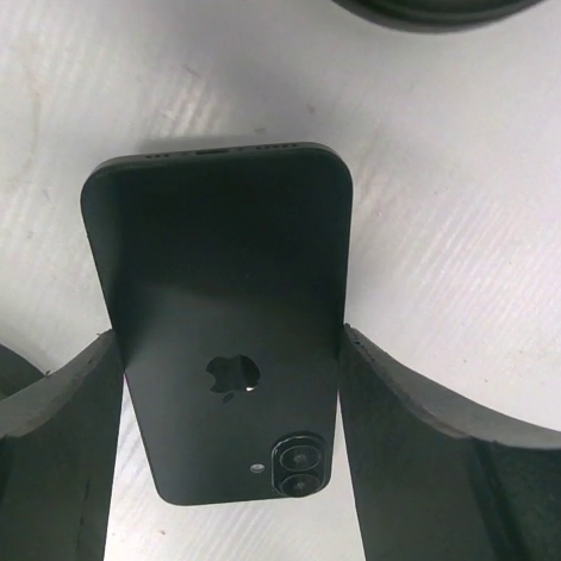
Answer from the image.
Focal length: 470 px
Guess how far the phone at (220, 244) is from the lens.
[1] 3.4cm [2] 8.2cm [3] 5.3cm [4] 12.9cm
4
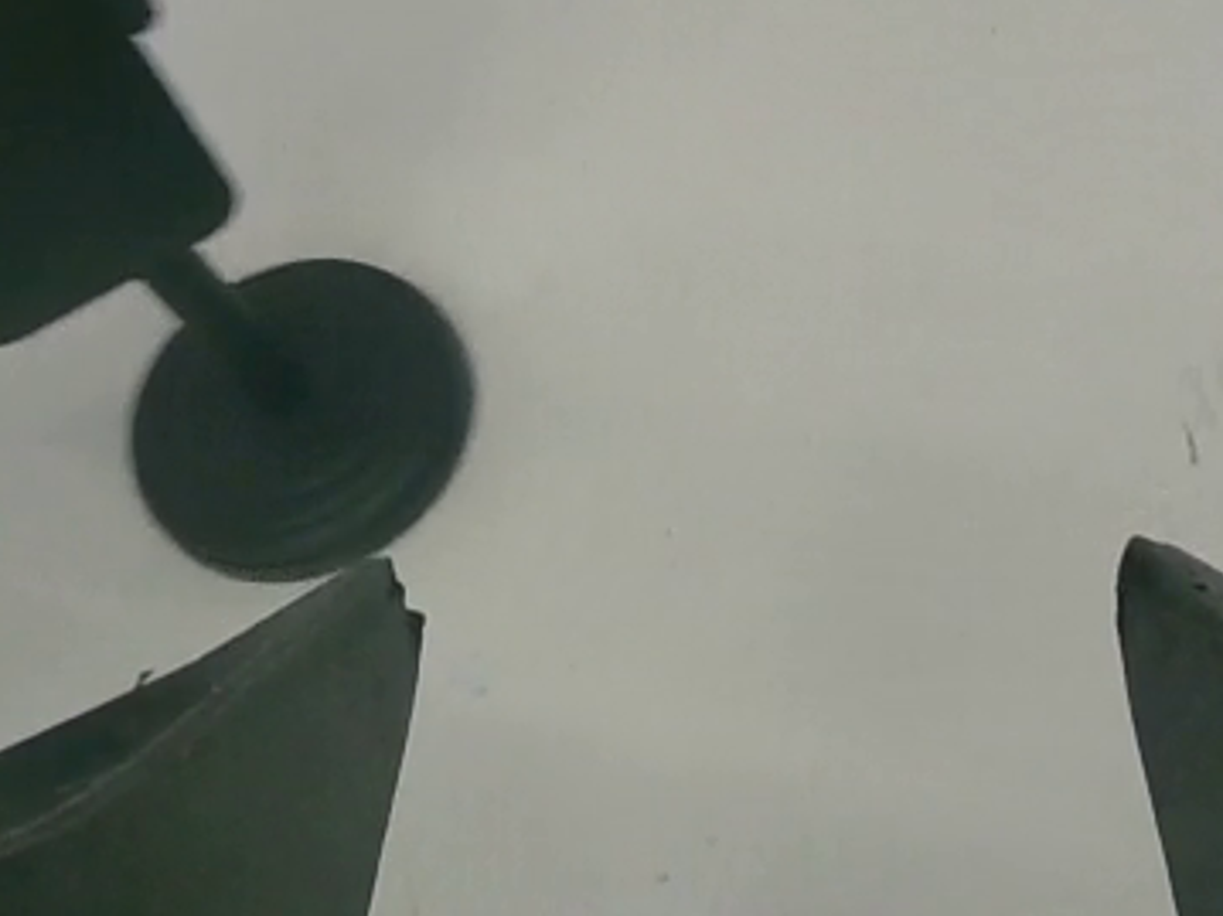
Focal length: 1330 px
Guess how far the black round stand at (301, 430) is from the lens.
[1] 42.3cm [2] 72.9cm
1
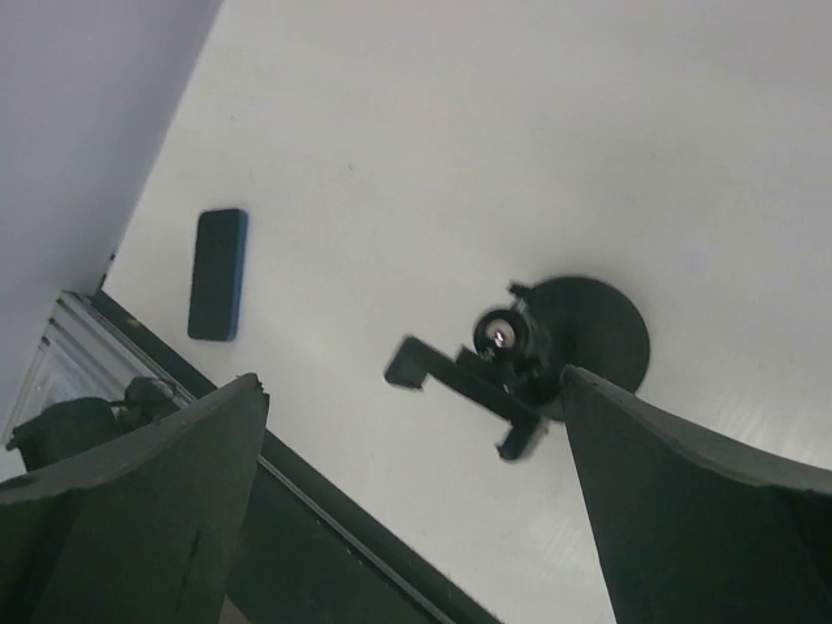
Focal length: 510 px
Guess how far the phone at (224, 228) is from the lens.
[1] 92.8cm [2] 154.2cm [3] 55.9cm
3
